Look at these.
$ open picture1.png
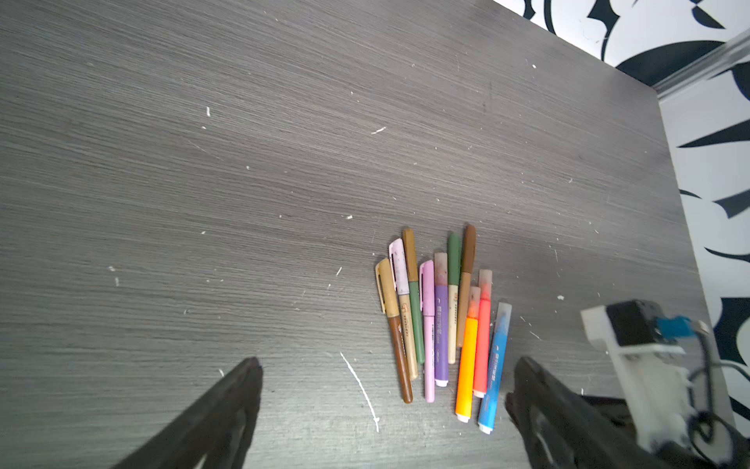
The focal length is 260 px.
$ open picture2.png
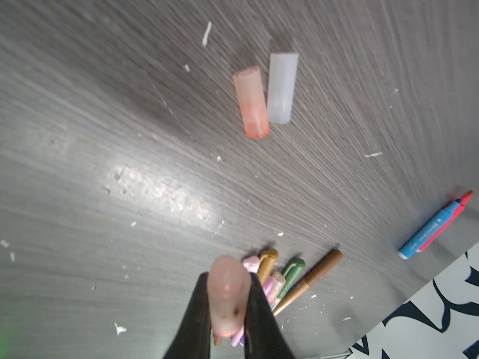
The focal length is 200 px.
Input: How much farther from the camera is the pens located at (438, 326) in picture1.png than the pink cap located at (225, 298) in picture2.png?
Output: 0.218 metres
